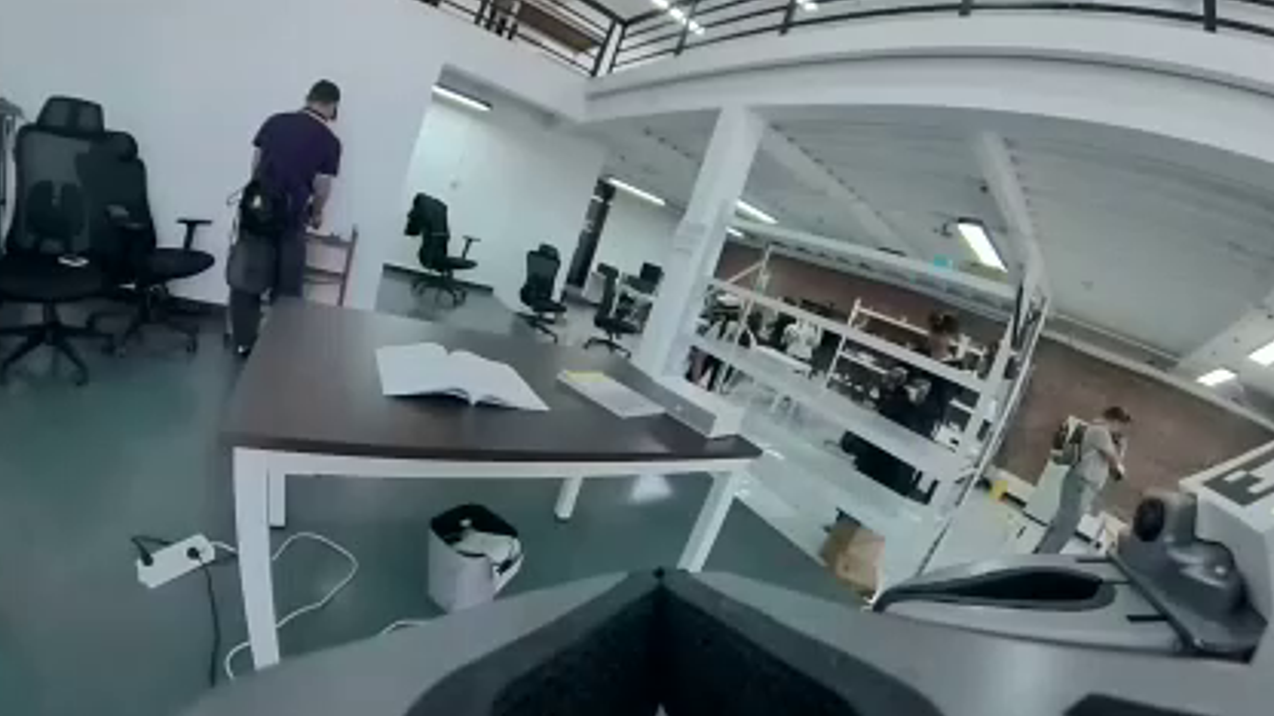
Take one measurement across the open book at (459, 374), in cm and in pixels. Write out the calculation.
Actual size ≈ 35.9 cm
Opposite edges: (377, 366), (523, 381)
Apparent size = √((523 − 377)² + (381 − 366)²) = 147 px
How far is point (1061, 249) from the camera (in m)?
3.448
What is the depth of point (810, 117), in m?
2.771
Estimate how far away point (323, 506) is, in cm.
145.5
